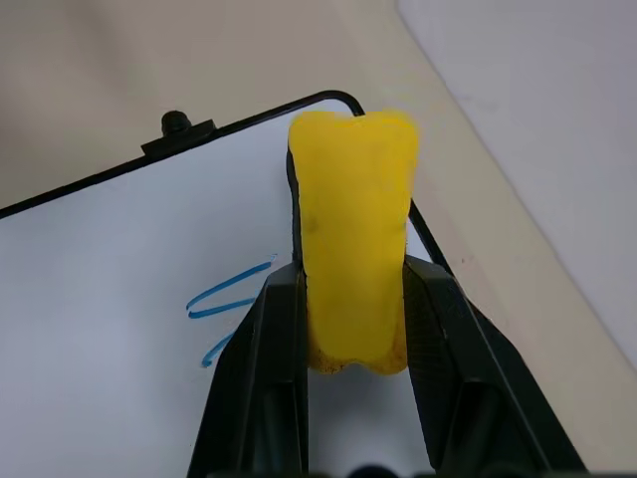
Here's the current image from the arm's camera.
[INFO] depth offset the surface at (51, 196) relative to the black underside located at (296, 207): 3.2 cm
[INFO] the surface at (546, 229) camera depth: 17.2 cm
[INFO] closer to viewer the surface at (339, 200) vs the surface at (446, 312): the surface at (446, 312)
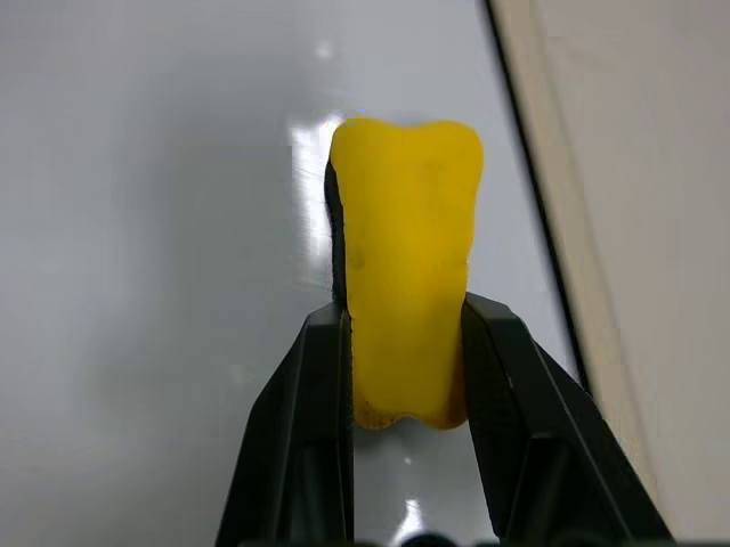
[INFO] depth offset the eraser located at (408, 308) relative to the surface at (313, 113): -2.6 cm
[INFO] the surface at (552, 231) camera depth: 12.0 cm
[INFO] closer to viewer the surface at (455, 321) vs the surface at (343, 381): the surface at (343, 381)
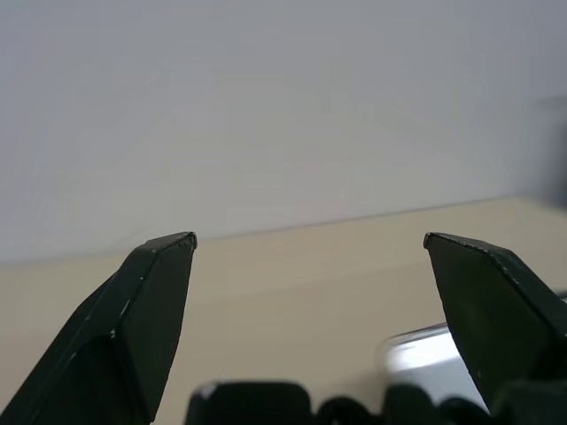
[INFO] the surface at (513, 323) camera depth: 6.6 cm
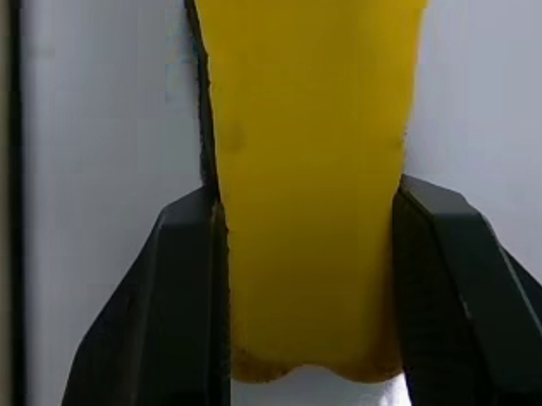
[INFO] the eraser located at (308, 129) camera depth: 8.6 cm
